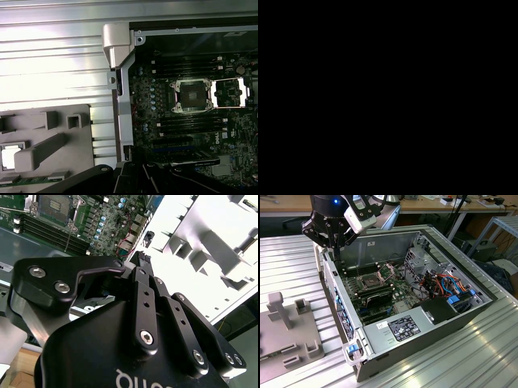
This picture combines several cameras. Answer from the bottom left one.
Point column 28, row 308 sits seven centimetres from the camera.
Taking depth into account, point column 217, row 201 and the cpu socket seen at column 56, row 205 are thirty centimetres apart.
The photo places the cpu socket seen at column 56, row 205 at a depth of thirty centimetres.
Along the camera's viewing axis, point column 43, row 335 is seven centimetres out.
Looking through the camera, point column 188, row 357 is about seven centimetres away.
